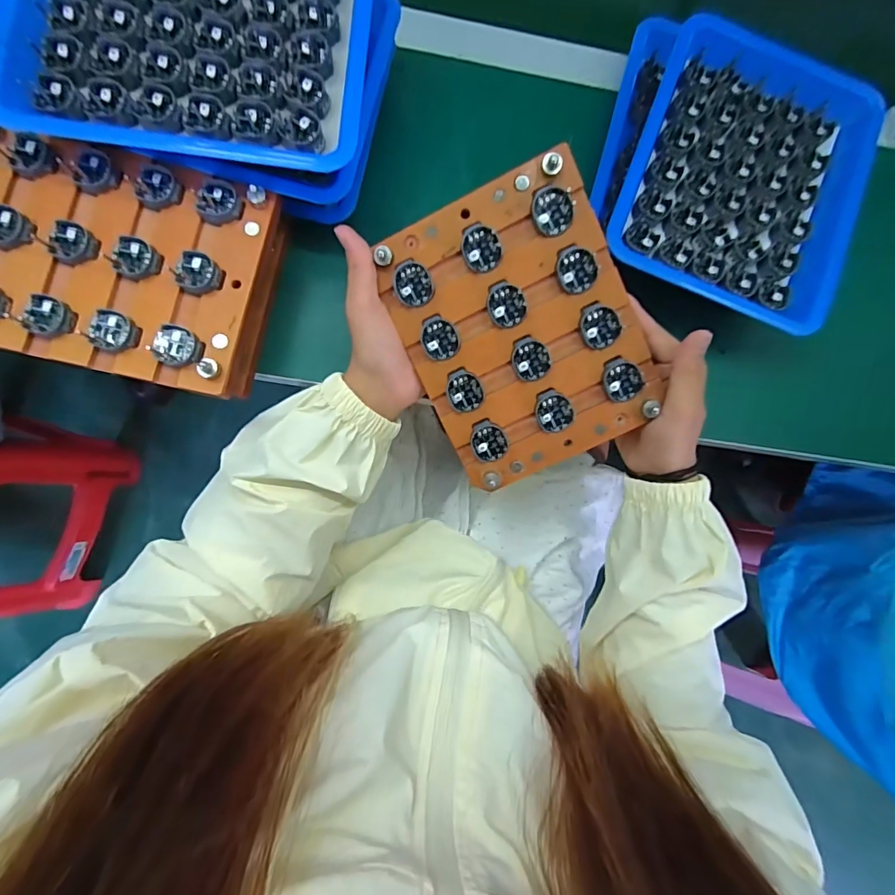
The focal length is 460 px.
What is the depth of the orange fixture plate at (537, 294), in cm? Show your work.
Opposite edges: (462, 196), (580, 453)
Real span ~ 19.4 cm
Span in pixels = sqrt((580 - 462)**2 + (453 - 196)**2) = 283 px
Distance from the camera = focal length * real span / span in pixels = 460 * 19.4 / 283 = 31.5 cm
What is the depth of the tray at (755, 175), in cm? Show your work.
Opposite edges: (768, 40), (695, 294)
Real span ~ 20.1 cm
Span in pixels = sqrt((768 - 695)**2 + (294 - 40)**2) = 264 px
Distance from the camera = focal length * real span / span in pixels = 460 * 20.1 / 264 = 35.0 cm
